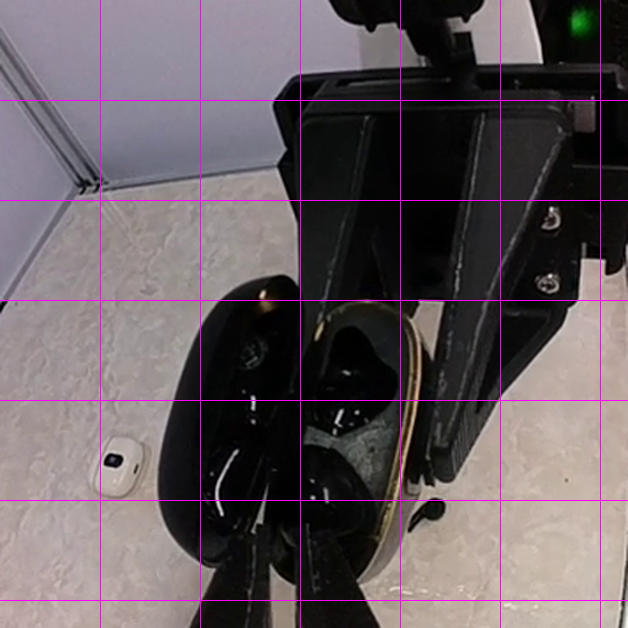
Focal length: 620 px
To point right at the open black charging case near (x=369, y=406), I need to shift 16 mm to the right and 14 mm up.
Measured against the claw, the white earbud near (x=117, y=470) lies left.
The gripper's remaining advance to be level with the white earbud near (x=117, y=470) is 286 mm.
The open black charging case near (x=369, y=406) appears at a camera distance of 107 mm.
